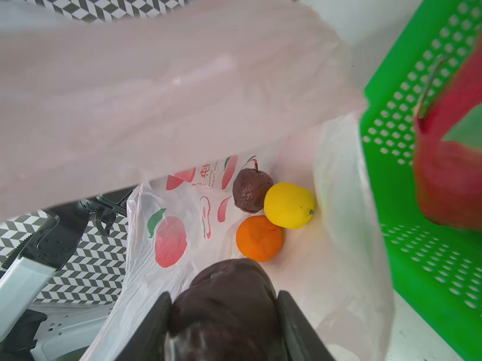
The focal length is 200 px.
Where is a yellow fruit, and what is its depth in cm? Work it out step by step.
Location: (289, 205)
Endpoints: (282, 226), (296, 185)
Apparent span = √((296 − 282)² + (226 − 185)²) = 43 px
Physical span ≈ 5.9 cm
Distance = focal length × physical span / apparent span = 200 × 5.9 / 43 = 27.4 cm
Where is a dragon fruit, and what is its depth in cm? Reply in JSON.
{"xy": [449, 175], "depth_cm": 12.7}
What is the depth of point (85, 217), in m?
0.30
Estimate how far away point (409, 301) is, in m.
0.12
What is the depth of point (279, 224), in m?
0.29
